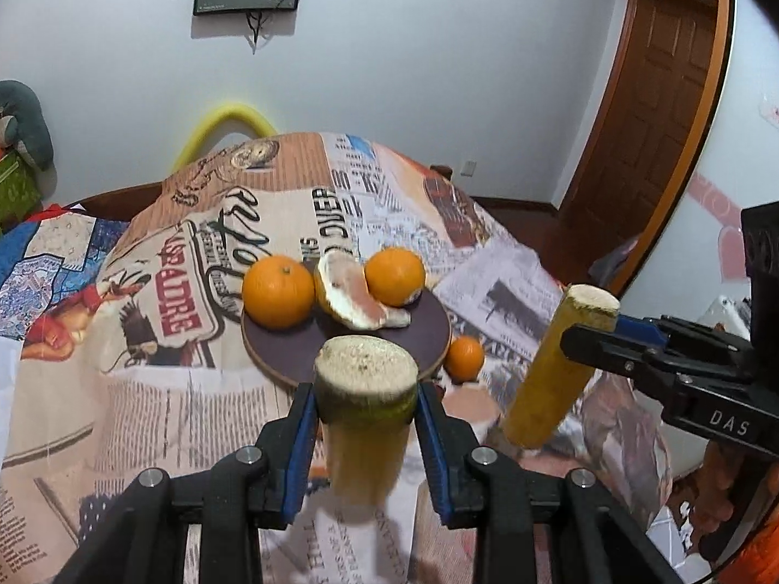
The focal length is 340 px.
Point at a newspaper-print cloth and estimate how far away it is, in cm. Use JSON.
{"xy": [138, 372], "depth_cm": 22.4}
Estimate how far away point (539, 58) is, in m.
1.288
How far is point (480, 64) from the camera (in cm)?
127.7
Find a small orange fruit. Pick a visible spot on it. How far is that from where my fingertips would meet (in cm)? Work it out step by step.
Where the fingertips would meet: pixel (368, 395), depth: about 13.1 cm
Small orange fruit: pixel (278, 291), depth: about 27.4 cm
Forward = object depth - fingertip depth = 27.4 - 13.1 = 14.3 cm
Right of the fingertips: about -7.5 cm
Down from the fingertips: about -4.8 cm
Straight-line distance = sqrt(forward^2 + right^2 + down^2) = sqrt(14.3^2 + (-7.5)^2 + (-4.8)^2) = 16.8 cm
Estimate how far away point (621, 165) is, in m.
1.495
